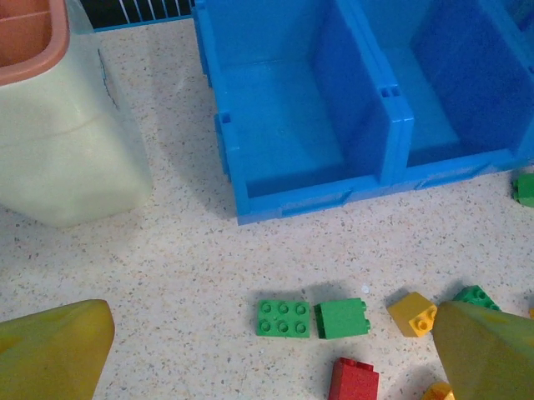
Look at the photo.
[request] If only the right half of the picture were blacked out, would the yellow brick at [412, 313] be mostly blacked out too?
[reply] yes
[request] With image rows numbered from the top starting at zero, is the row number of the red brick at [354, 379] larger than that of the yellow brick at [412, 313]?
[reply] yes
